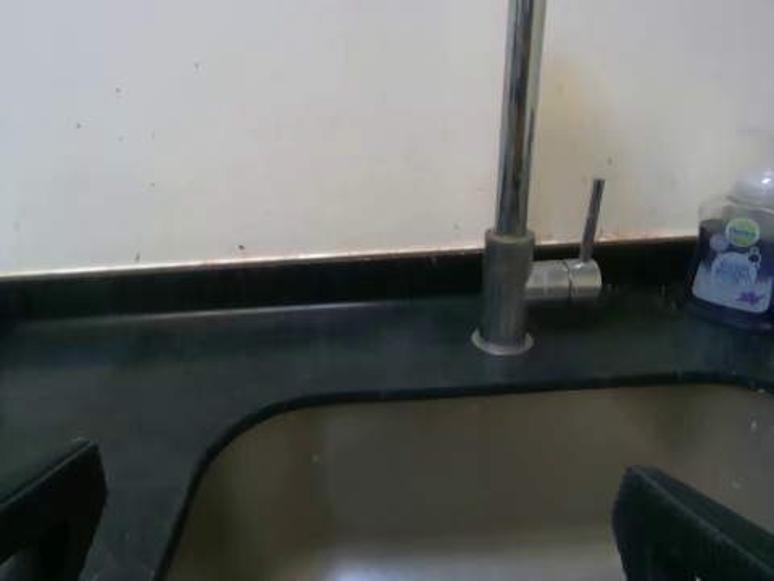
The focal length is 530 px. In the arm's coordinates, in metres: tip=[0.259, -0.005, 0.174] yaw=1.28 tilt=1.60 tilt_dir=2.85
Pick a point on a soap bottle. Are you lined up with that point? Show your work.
Soap bottle: at (757, 242)
Where the gripper would land, going straight down: below the image
Offset right in the image: about 0.295 m
Offset up in the image: about 0.316 m
Image right, in the arm's axes = (cos(yaw), sin(yaw)) = (cos(1.28), sin(1.28)) = (0.287, 0.958)
Image up, in the arm's axes = (-sin(yaw), cos(yaw)) = (-0.958, 0.287)
Move = offset right * image right + offset up * image up = 0.295 * (0.287, 0.958) + 0.316 * (-0.958, 0.287) = (-0.218, 0.373) m
Target = tip + move = (0.259, -0.005) + (-0.218, 0.373) = (0.041, 0.368) m
Distance to move = sqrt((-0.218)^2 + 0.373^2) = 0.432 m
Lined up (within 0.02 m)? 0.432 >= 0.02, so no
